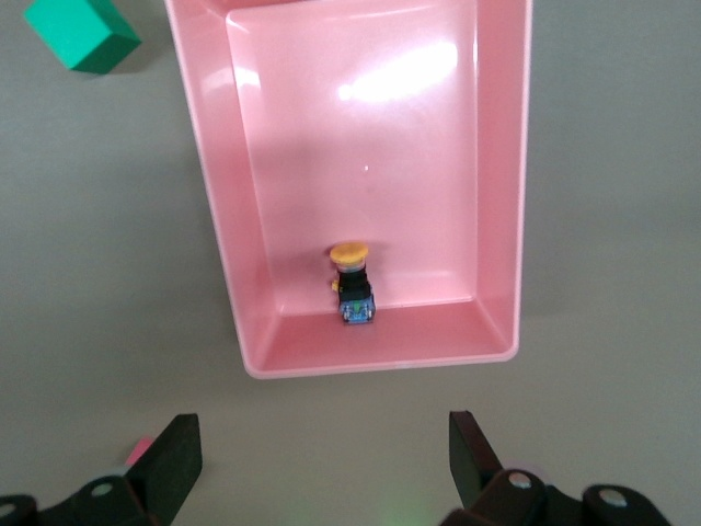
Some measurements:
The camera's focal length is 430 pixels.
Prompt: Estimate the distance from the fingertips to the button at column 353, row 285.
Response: around 0.264 m

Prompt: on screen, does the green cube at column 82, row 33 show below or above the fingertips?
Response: above

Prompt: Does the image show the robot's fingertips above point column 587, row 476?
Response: yes

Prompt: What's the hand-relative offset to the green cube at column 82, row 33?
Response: 0.199 m left, 0.220 m up, 0.193 m forward

